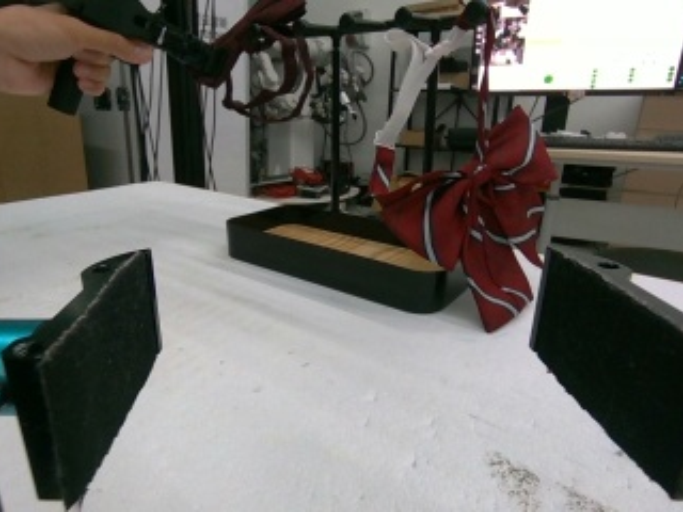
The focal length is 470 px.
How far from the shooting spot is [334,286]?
1.111 ft

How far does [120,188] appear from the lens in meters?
0.659

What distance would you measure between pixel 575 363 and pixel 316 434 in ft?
0.408

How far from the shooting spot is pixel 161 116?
147.4 centimetres

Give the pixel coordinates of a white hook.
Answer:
(415, 80)

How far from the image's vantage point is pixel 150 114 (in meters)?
1.448

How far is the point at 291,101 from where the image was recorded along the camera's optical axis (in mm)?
2739

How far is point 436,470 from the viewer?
7.07 inches

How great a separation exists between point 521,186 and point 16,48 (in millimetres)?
365

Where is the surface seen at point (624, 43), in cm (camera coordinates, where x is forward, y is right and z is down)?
(150.8, 86.4, -65.4)

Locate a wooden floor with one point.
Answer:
(346, 244)

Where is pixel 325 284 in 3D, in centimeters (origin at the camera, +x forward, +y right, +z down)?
(34.4, -1.3, 2.1)

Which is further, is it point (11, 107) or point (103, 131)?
point (103, 131)

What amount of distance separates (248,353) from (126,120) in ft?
6.914

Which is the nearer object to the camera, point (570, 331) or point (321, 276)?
point (570, 331)

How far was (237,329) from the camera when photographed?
0.276m

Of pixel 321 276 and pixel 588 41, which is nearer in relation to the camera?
pixel 321 276

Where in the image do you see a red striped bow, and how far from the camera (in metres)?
[468, 208], 0.298 metres

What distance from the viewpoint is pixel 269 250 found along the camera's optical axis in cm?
36.6

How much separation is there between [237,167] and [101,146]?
0.694m
